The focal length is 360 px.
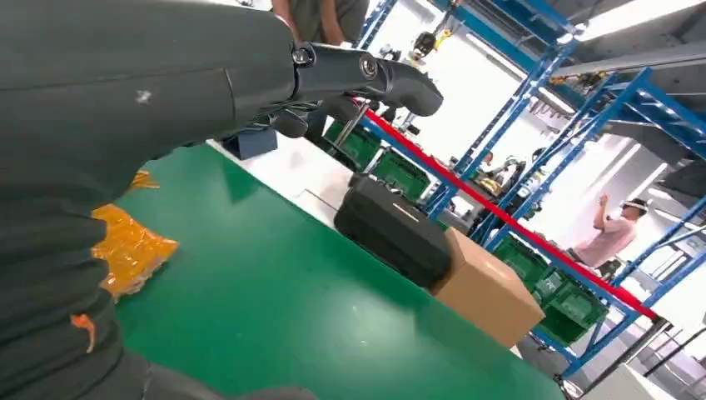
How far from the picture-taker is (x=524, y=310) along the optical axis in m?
0.726

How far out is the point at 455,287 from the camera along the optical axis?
735mm

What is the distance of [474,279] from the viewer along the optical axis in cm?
72.5

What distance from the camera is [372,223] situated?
735mm

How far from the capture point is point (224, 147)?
81.1cm
